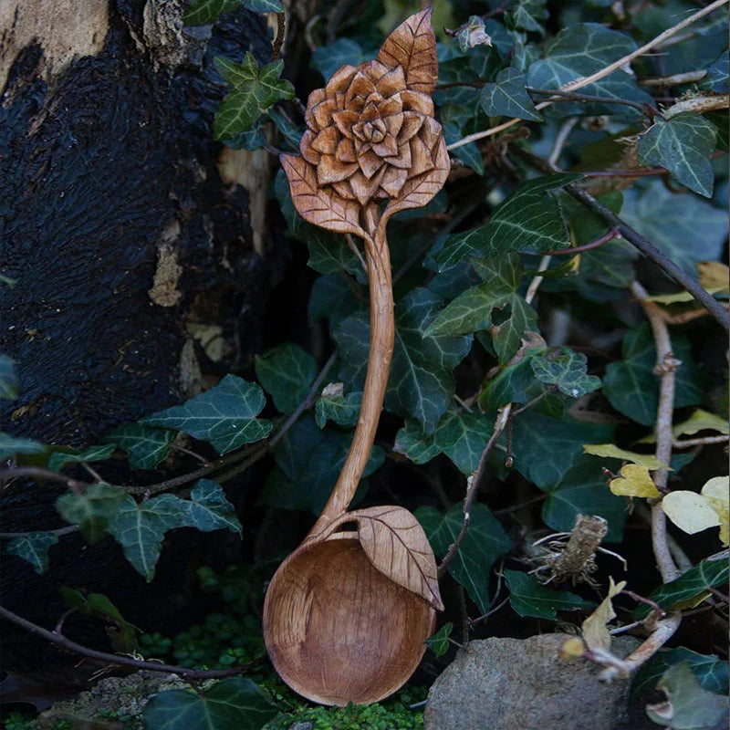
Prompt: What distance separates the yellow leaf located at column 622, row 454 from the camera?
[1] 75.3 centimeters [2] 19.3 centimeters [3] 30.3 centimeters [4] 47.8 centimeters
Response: [4]

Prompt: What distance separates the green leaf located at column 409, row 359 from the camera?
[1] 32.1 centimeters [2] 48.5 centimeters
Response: [2]

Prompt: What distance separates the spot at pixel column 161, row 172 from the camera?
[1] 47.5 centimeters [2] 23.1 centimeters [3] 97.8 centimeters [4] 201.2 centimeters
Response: [1]

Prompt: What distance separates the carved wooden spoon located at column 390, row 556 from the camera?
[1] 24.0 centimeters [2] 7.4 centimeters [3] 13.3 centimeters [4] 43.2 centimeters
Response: [4]

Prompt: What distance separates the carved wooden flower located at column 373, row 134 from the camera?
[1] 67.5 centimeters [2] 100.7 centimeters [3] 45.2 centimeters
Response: [3]

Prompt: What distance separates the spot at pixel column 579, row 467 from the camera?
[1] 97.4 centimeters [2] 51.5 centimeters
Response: [2]

